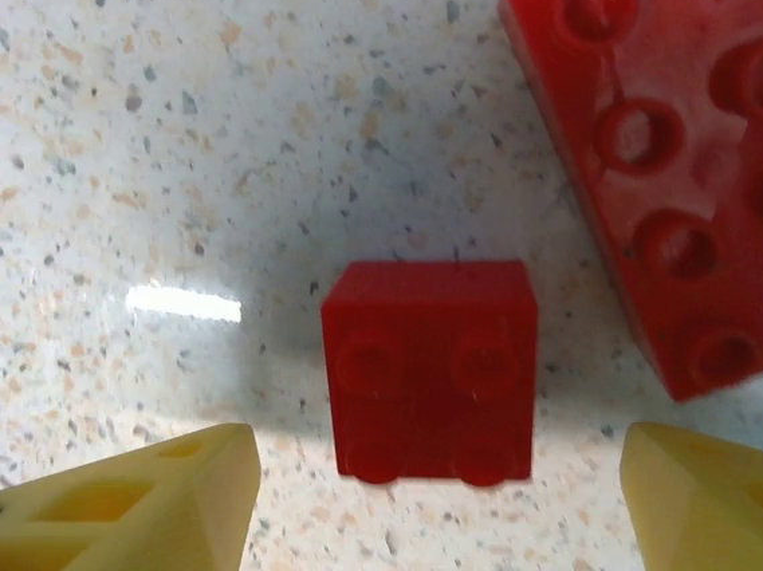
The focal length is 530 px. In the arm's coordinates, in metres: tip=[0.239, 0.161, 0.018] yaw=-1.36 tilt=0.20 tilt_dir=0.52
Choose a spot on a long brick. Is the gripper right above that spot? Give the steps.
Long brick: at (685, 156)
Spot straight below the gripper: (438, 449)
Offset right in the image ≈ 0.033 m
Offset up in the image ≈ 0.052 m
Image right, in the arm's axes = (cos(yaw), sin(yaw)) = (cos(-1.36), sin(-1.36)) = (0.209, -0.978)
Image up, in the arm's axes = (-sin(yaw), cos(yaw)) = (0.978, 0.209)
Move = offset right × image right + offset up × image up = 0.033 × (0.209, -0.978) + 0.052 × (0.978, 0.209) = (0.058, -0.021) m
Target = tip + move = (0.239, 0.161) + (0.058, -0.021) = (0.297, 0.140) m
Length of the move = √(0.058² + (-0.021)²) = 0.062 m
Lined up (within 0.02 m)? 0.062 ≥ 0.02, so no
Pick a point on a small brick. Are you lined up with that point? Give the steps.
Small brick: at (433, 369)
Spot straight below the gripper: (438, 449)
Offset right in the image ≈ 0.001 m
Offset up in the image ≈ 0.022 m
Image right, in the arm's axes = (cos(yaw), sin(yaw)) = (cos(-1.36), sin(-1.36)) = (0.209, -0.978)
Image up, in the arm's axes = (-sin(yaw), cos(yaw)) = (0.978, 0.209)
Move = offset right × image right + offset up × image up = 0.001 × (0.209, -0.978) + 0.022 × (0.978, 0.209) = (0.022, 0.004) m
Target = tip + move = (0.239, 0.161) + (0.022, 0.004) = (0.261, 0.165) m
Length of the move = √(0.022² + 0.004²) = 0.022 m
Lined up (within 0.02 m)? 0.022 ≥ 0.02, so no
